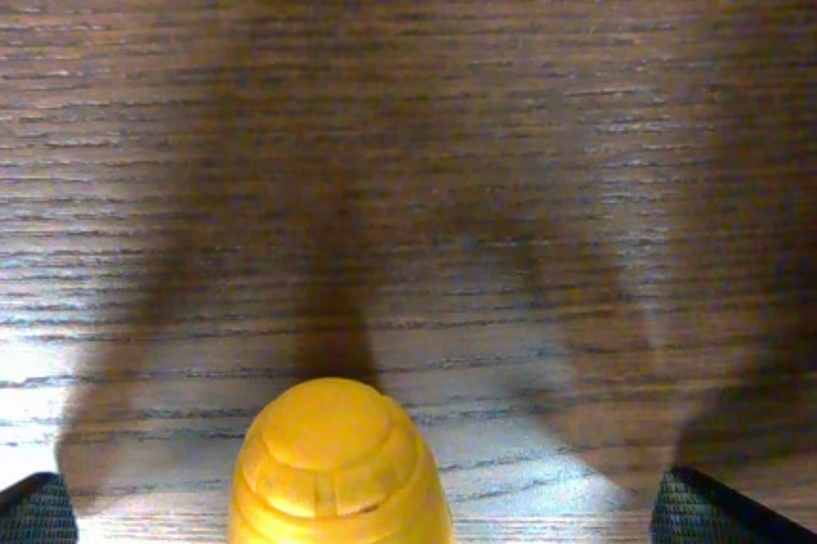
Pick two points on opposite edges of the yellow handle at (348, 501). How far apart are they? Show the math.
Real span ≈ 2.6 cm
Endpoints: (230, 501), (446, 501)
Span in pixels = 446 - 230 = 216 px
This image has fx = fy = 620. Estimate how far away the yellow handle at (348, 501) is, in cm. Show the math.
Distance from the camera = focal length * real span / span in pixels = 620 * 2.6 / 216 = 7.5 cm
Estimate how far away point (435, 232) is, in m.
0.084
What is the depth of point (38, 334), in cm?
8.9
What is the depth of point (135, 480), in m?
0.099
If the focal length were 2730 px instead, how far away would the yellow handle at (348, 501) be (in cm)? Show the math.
Distance from the camera = focal length * real span / span in pixels = 2730 * 2.6 / 216 = 32.9 cm
